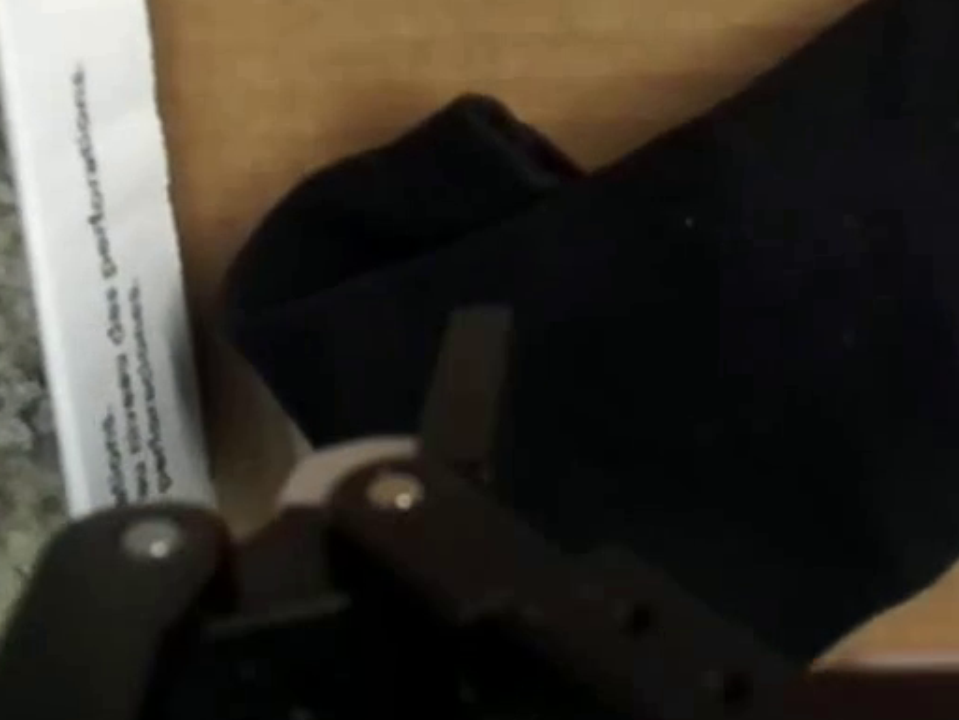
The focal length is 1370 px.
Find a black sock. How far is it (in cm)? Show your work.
Position in the image: (887, 302)
Edge pixels: (722, 104), (880, 608)
Span in pixels = √((880 − 722)² + (608 − 104)²) = 528 px
Physical span ≈ 7.6 cm
Distance from the camera = focal length × physical span ÷ span in pixels = 1370 × 7.6 ÷ 528 = 19.7 cm
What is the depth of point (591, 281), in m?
0.186
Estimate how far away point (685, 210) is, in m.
0.184
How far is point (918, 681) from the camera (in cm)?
9.3
